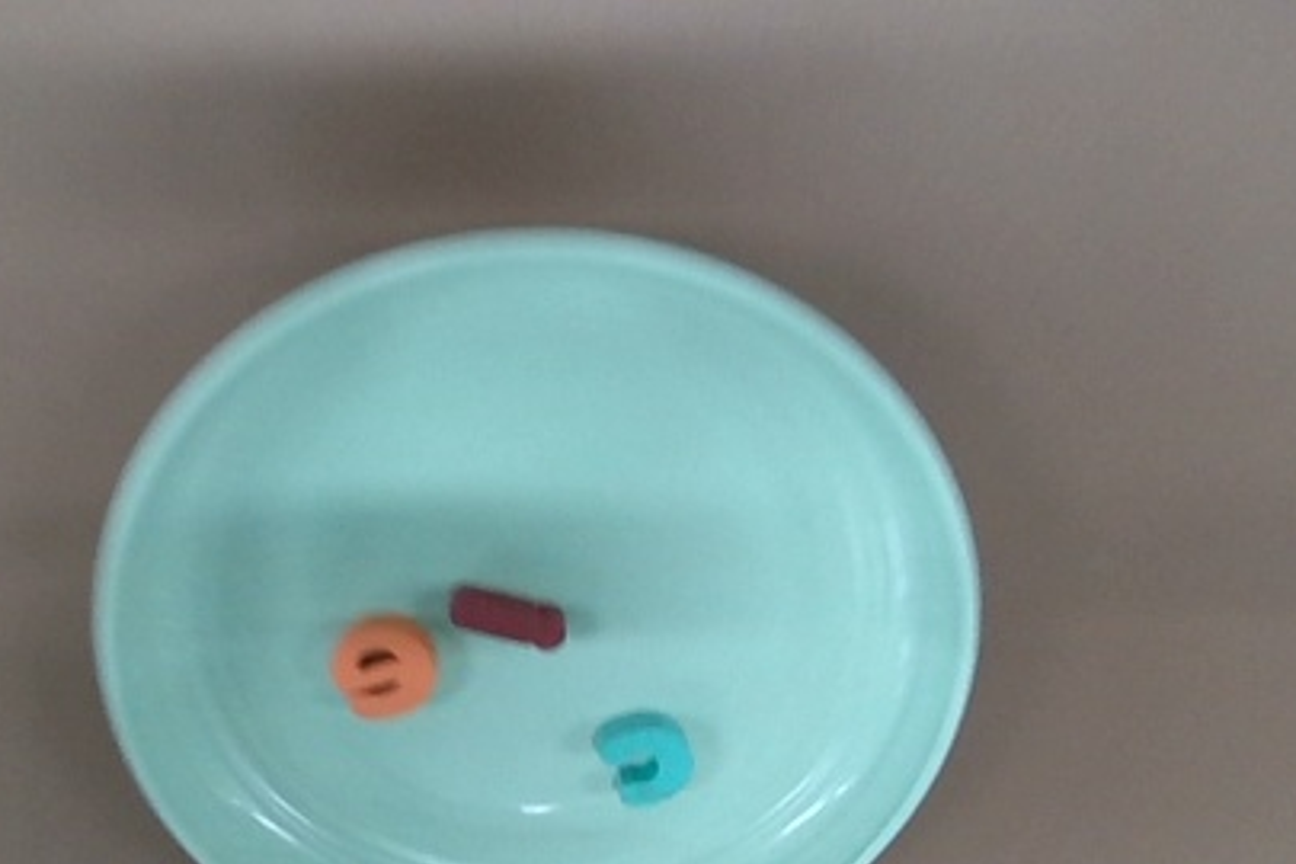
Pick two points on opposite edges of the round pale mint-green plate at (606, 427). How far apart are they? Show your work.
Physical size ≈ 19.7 cm
Edge pixels: (97, 612), (977, 612)
Apparent size = 977 - 97 = 880 px
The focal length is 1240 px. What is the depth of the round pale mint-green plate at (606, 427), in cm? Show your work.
Distance = focal length * physical size / apparent size = 1240 * 19.7 / 880 = 27.8 cm
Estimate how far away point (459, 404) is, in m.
0.278
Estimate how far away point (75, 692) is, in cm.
31.7
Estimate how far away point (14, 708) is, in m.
0.318
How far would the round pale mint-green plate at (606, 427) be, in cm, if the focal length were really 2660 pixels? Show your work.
Distance = focal length * physical size / apparent size = 2660 * 19.7 / 880 = 59.5 cm
